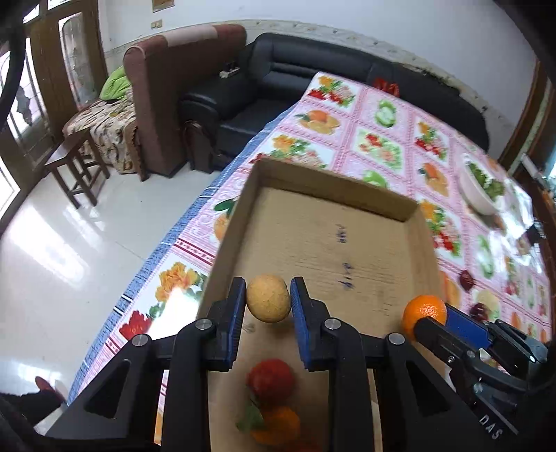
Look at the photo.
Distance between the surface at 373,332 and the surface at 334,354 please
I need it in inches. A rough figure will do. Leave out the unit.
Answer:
5
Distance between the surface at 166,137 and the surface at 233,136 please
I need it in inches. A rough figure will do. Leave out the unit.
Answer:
17
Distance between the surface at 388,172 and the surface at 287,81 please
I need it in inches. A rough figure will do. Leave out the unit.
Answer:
47
